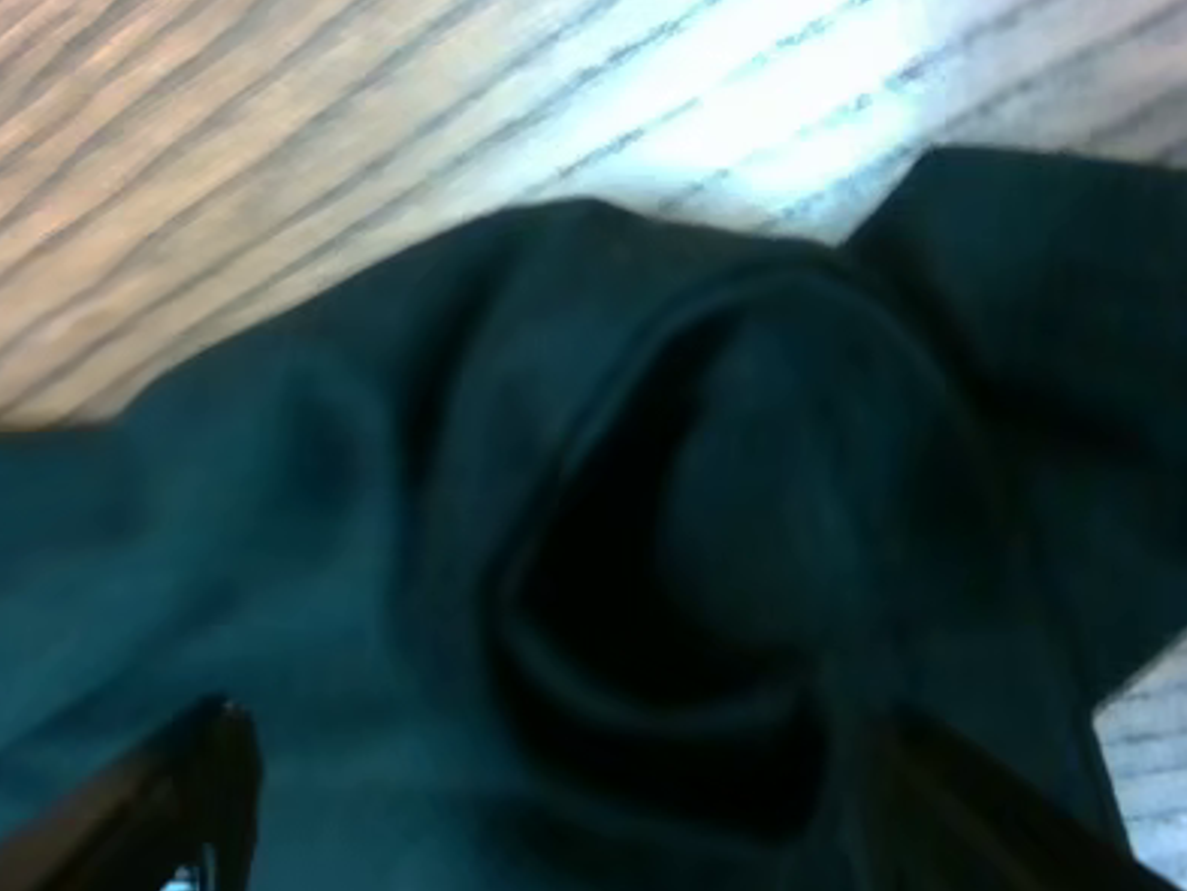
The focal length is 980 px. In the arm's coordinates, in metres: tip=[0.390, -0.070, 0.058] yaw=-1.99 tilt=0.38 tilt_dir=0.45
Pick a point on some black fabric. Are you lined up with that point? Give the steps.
Black fabric: at (641, 496)
Going straight down, the gripper lands at: (669, 542)
Gap right in the image ≈ -0.005 m
Gap up in the image ≈ 0.008 m
Image right, in the arm's axes = (cos(yaw), sin(yaw)) = (cos(-1.99), sin(-1.99)) = (-0.407, -0.913)
Image up, in the arm's axes = (-sin(yaw), cos(yaw)) = (0.913, -0.407)
Move = gap right * image right + gap up * image up = -0.005 * (-0.407, -0.913) + 0.008 * (0.913, -0.407) = (0.009, 0.001) m
Goal = tip + move = (0.390, -0.070) + (0.009, 0.001) = (0.399, -0.069) m
Length of the move = sqrt(0.009^2 + 0.001^2) = 0.009 m
Lined up (within 0.02 m)? 0.009 < 0.02, so yes
